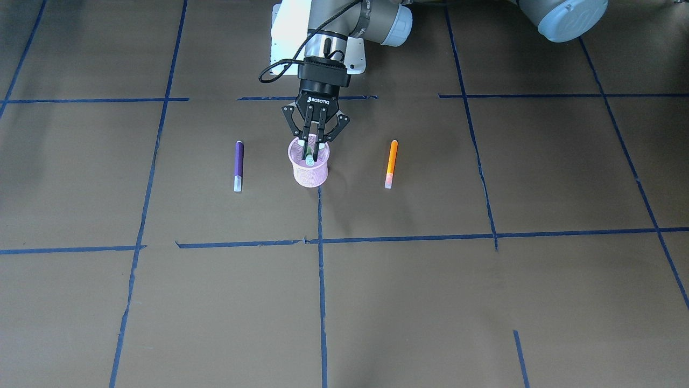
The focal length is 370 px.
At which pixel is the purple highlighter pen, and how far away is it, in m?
(239, 159), 0.902 m
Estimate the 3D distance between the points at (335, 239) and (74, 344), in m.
0.556
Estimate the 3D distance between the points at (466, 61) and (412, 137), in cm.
31.4
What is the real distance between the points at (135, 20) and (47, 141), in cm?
42.8
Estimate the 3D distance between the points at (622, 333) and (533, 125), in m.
0.527
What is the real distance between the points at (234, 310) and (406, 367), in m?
0.365
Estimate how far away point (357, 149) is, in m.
0.936
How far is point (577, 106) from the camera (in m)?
1.020
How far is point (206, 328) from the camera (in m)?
0.751
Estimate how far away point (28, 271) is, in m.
0.781
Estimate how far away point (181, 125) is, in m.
0.941
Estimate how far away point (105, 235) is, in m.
0.815
